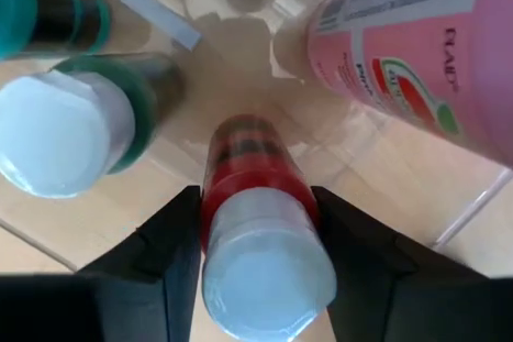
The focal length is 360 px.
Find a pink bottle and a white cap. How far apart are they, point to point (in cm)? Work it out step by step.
Pink bottle: pixel (444, 39), depth ≈ 5.8 cm
White cap: pixel (58, 118), depth ≈ 7.3 cm
Gap across the image ≈ 7.1 cm
Depth gap = 7.3 - 5.8 = 1.5 cm
Distance = √(gap across the image² + depth gap²) = √(7.1² + 1.5²) = 7.3 cm
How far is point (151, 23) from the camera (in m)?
0.167
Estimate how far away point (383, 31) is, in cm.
7.8
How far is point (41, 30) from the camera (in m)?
0.110
